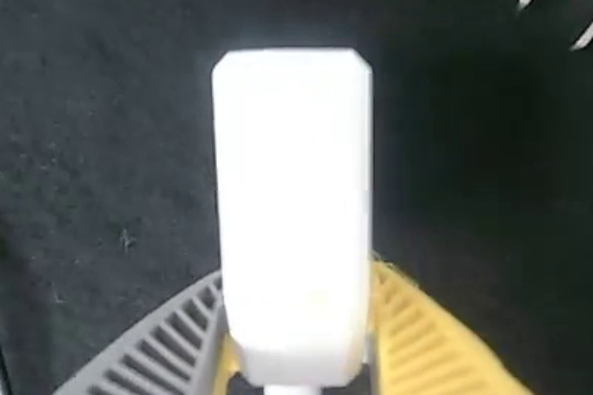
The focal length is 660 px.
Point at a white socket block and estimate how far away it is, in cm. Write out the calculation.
Pixel: (292, 108)
Opposite edges: (292, 50), (292, 385)
Size in the image = 385 - 50 = 335 px
True size ≈ 5.6 cm
Distance = focal length * true size / size in the image = 660 * 5.6 / 335 = 11.0 cm
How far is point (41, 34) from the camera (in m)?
0.147
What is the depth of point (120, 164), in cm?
15.1
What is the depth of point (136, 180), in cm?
15.1
